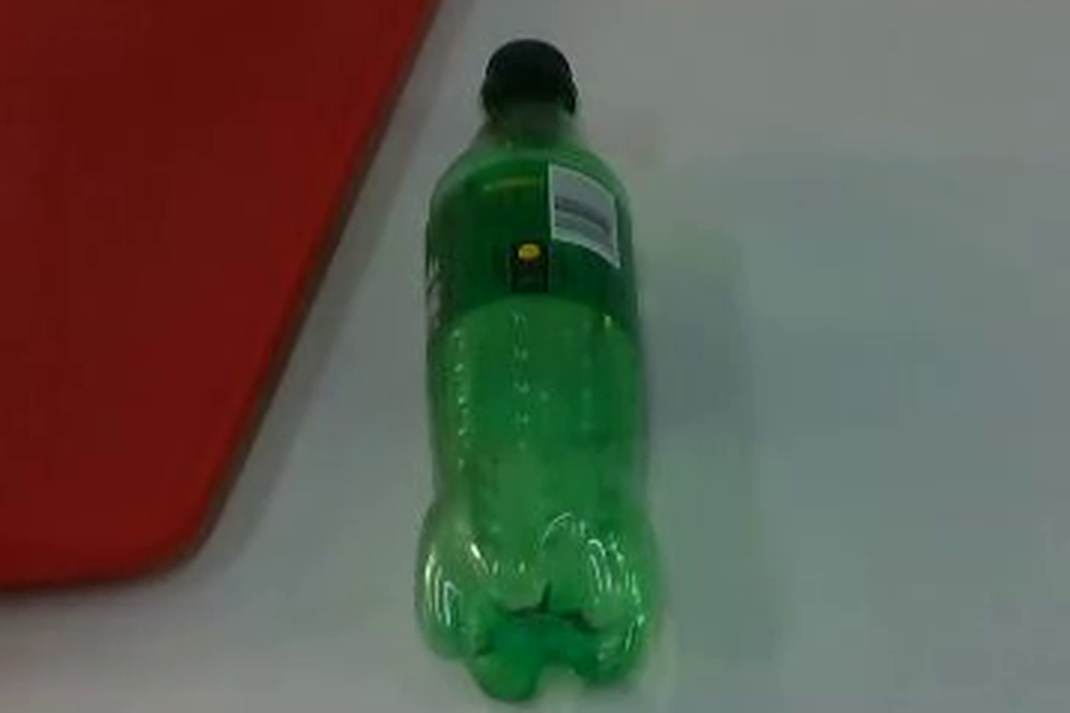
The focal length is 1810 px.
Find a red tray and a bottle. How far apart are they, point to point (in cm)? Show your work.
Red tray: at (105, 46), depth ≈ 67.2 cm
Bottle: at (537, 568), depth ≈ 46.4 cm
Difference across the image ≈ 26.3 cm
Depth difference = 67.2 - 46.4 = 20.8 cm
Total distance = sqrt(difference across the image^2 + depth difference^2) = sqrt(26.3^2 + 20.8^2) = 33.5 cm
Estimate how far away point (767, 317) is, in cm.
56.7
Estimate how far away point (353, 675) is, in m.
0.484
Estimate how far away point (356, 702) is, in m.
0.478
